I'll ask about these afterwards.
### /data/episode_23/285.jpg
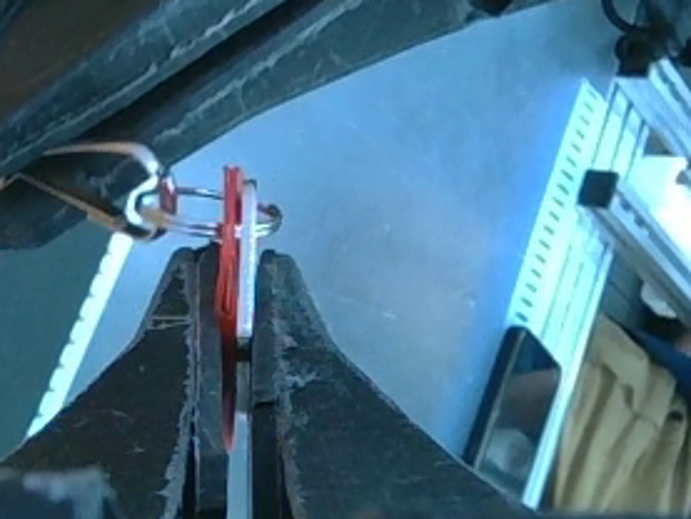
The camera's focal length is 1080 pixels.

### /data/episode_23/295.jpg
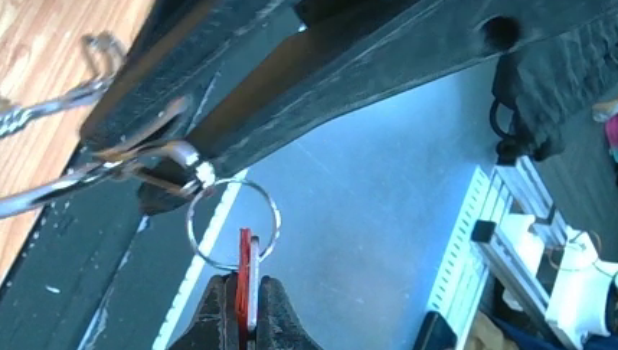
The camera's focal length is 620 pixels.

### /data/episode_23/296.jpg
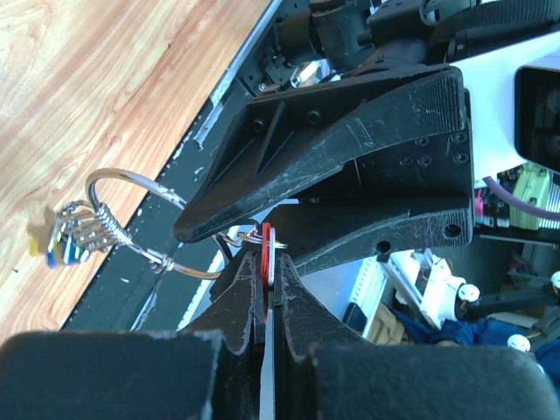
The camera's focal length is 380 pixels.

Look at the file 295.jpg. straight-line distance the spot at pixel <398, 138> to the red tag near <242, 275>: 534mm
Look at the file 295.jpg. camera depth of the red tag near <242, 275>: 126mm
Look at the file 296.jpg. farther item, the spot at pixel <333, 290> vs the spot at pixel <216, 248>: The spot at pixel <333, 290>
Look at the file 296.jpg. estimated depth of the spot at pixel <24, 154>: 307mm
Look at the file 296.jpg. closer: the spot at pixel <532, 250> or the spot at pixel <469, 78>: The spot at pixel <469, 78>
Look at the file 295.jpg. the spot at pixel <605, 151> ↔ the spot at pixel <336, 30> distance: 4417mm
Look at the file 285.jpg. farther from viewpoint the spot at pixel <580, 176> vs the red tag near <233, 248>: The spot at pixel <580, 176>
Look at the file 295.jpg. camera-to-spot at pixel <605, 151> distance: 4138mm
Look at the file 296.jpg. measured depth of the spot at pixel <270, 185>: 149mm
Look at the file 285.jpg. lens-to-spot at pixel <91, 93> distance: 141mm
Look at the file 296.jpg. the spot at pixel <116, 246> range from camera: 374mm
